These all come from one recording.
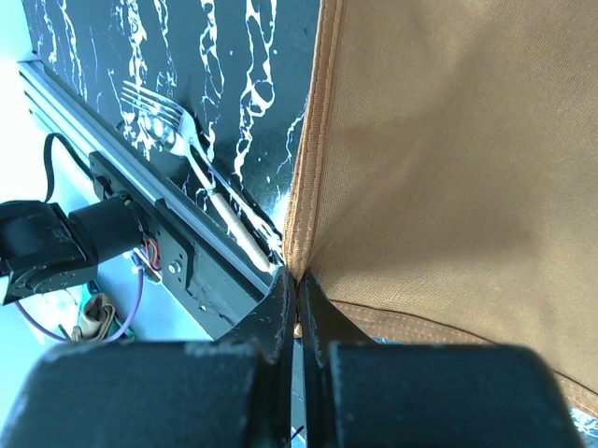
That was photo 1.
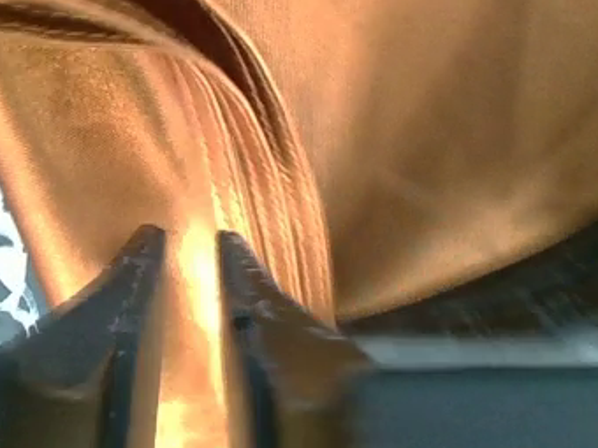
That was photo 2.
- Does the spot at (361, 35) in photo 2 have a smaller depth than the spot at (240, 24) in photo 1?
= yes
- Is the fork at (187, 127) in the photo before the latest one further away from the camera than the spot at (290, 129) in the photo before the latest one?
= yes
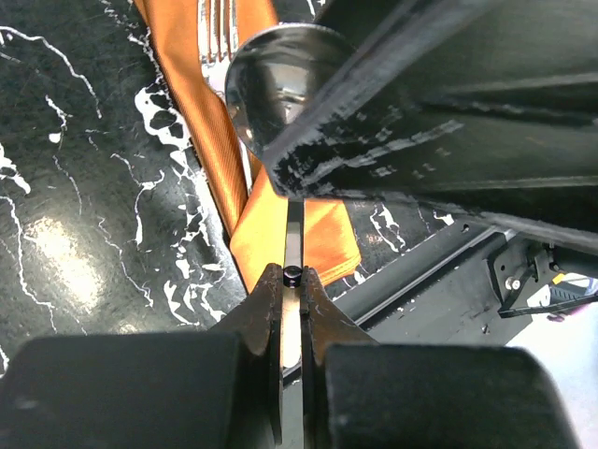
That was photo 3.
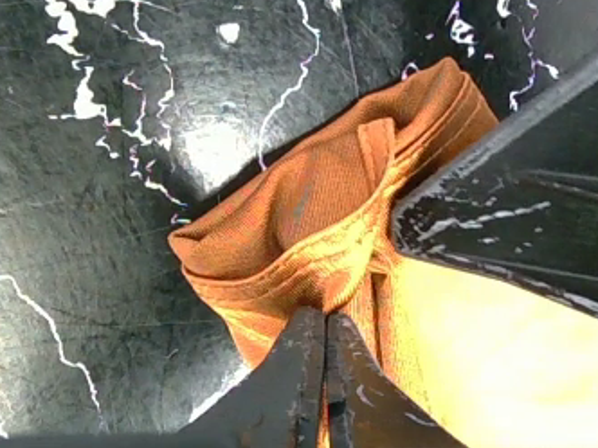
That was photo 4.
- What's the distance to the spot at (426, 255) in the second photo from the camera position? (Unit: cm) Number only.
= 19.7
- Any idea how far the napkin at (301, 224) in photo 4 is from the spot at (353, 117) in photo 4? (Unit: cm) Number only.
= 3.7
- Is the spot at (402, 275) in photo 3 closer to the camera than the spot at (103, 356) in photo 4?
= no
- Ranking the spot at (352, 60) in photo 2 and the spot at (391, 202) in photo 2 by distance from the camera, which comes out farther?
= spot at (391, 202) in photo 2
